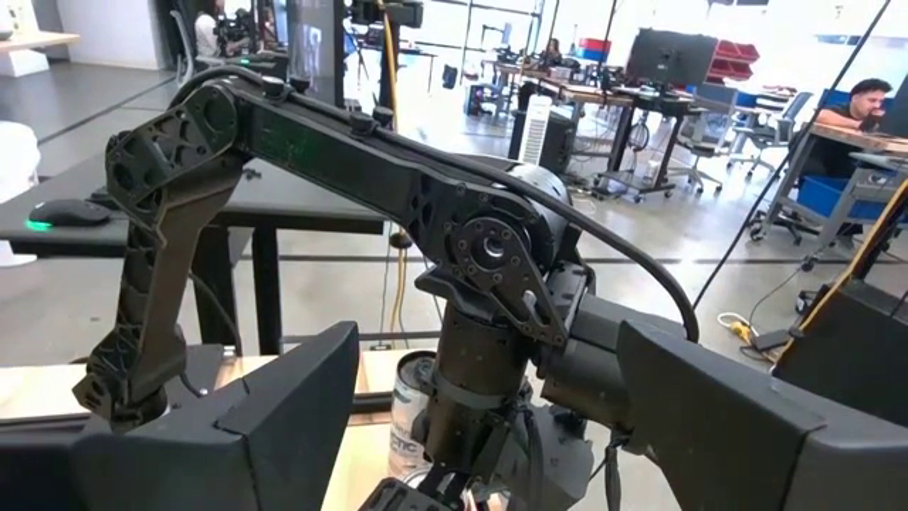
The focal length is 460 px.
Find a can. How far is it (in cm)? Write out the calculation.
Pixel: (414, 366)
Edge pixels: (408, 475), (414, 353)
Apparent size = sqrt((414 - 408)^2 + (475 - 353)^2) = 122 px
Actual size ≈ 12.2 cm
Distance from the camera = focal length * actual size / apparent size = 460 * 12.2 / 122 = 46.0 cm
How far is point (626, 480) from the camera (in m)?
1.588
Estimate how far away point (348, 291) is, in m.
2.523
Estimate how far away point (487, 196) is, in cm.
22.4
